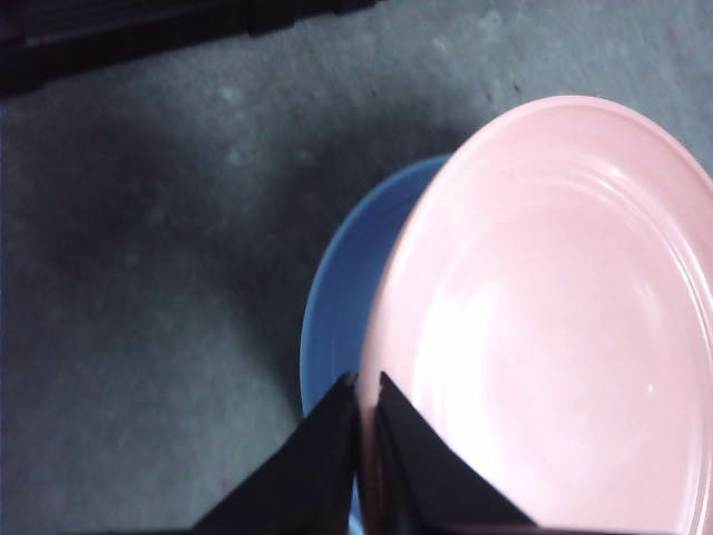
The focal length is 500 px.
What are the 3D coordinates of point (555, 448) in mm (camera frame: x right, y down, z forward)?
(68, 65, 182)

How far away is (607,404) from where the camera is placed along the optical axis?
20.1cm

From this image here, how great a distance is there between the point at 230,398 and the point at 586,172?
0.175m

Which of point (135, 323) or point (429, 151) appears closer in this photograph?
point (135, 323)

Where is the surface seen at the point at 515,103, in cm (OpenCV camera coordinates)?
(9.1, -10.1, 30.9)

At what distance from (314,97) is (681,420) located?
22.8 centimetres

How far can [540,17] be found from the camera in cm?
33.2

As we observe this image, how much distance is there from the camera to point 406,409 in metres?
0.102

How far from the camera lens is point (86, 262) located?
0.684 feet

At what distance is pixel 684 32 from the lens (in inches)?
15.10

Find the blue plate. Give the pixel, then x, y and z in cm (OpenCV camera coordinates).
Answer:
(345, 312), at (-0.9, 2.0, 22.3)

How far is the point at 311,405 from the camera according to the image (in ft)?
0.687

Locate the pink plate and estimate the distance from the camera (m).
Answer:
(546,336), 0.187 m

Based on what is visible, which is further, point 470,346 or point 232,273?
point 232,273

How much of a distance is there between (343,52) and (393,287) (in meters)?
0.190

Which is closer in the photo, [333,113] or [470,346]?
[470,346]

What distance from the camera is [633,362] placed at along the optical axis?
21.2 centimetres

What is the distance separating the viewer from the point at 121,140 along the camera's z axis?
0.223 meters

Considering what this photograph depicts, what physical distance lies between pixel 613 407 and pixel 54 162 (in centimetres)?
24.9
